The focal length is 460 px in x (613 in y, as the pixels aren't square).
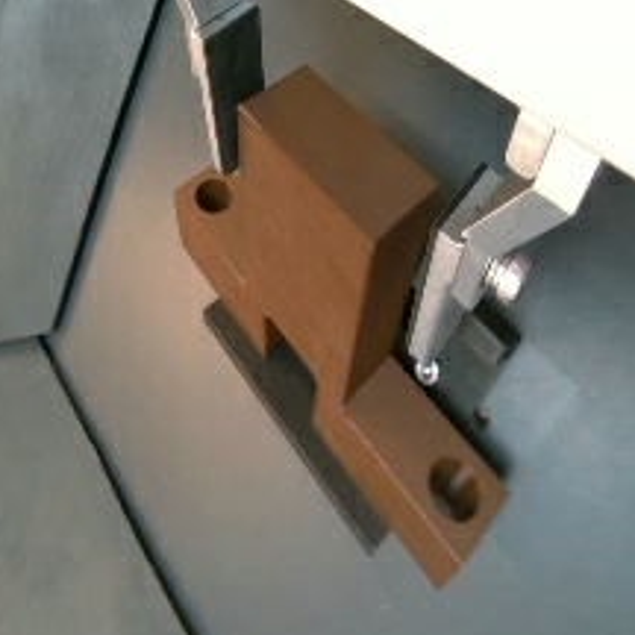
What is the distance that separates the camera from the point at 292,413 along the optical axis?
21.2 centimetres

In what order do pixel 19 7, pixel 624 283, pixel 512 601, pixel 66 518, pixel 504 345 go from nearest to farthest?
pixel 504 345 < pixel 624 283 < pixel 512 601 < pixel 19 7 < pixel 66 518

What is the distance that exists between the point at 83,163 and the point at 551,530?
12.87 inches

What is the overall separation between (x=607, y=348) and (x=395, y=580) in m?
0.12

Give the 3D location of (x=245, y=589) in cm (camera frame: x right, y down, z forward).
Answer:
(-4.3, 12.2, 27.0)

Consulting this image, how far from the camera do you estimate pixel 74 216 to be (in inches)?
12.99

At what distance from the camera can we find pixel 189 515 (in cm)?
29.3

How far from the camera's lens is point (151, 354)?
309 millimetres

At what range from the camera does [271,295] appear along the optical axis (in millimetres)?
187

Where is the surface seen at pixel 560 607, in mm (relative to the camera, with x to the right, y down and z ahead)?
(99, 89, 188)

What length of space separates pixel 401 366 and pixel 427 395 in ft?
0.05

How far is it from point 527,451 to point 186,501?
8.11 inches

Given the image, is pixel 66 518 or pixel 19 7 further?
pixel 66 518

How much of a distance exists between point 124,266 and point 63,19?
124 mm

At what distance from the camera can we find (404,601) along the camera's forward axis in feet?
0.73

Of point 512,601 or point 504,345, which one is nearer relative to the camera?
point 504,345

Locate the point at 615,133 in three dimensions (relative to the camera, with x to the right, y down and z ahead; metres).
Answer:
(0.040, -0.019, 0.063)

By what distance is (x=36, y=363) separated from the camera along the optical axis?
36.3 cm

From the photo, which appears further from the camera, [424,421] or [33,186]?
[33,186]

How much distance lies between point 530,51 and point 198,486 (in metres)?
0.27

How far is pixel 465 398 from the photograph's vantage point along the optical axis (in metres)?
0.20

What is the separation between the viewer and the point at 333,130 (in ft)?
0.48

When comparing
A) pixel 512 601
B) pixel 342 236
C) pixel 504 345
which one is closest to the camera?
pixel 342 236
